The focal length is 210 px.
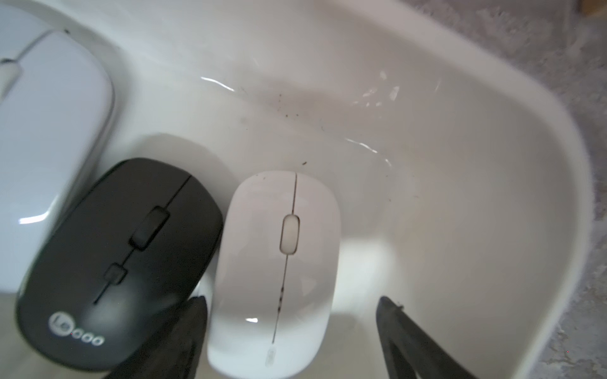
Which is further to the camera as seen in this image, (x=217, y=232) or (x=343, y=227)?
(x=343, y=227)

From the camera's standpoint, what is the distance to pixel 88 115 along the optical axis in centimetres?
8.0

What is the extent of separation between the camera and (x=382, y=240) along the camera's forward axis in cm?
13.0

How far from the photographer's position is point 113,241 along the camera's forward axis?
83 mm

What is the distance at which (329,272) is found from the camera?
0.309ft

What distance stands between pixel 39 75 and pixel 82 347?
95mm

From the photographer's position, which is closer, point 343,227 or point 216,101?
point 216,101

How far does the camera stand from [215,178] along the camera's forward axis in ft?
0.36

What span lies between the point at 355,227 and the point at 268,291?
0.212 feet

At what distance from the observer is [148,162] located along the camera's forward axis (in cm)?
8.5

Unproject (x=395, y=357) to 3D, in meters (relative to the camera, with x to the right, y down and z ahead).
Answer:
(0.041, 0.061, 0.082)

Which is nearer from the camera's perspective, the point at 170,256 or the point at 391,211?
the point at 170,256

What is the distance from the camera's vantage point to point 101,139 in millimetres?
86

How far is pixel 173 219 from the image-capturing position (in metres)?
0.09

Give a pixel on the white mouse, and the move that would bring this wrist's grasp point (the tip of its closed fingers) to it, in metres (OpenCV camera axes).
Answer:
[279, 249], offset (-0.006, -0.026, -0.006)

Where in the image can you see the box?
(492, 164)

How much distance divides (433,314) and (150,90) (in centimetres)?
16.2

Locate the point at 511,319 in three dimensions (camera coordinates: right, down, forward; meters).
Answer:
(0.078, 0.044, 0.075)

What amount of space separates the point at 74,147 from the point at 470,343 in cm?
16.9
